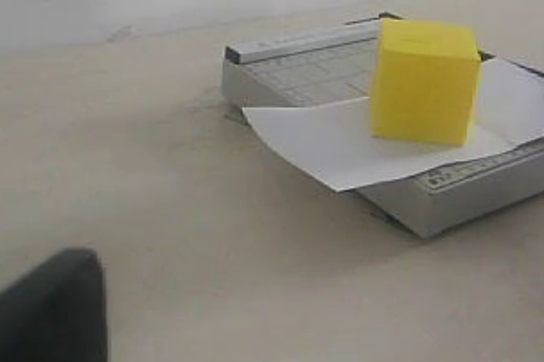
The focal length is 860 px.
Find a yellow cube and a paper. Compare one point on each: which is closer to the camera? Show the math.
Yellow cube: pixel (424, 77), depth: about 53.5 cm
Paper: pixel (521, 108), depth: about 61.5 cm
Depths: 53.5 < 61.5
Answer: yellow cube
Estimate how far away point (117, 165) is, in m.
0.56
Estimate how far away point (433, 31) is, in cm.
56.4
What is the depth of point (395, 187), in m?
0.52
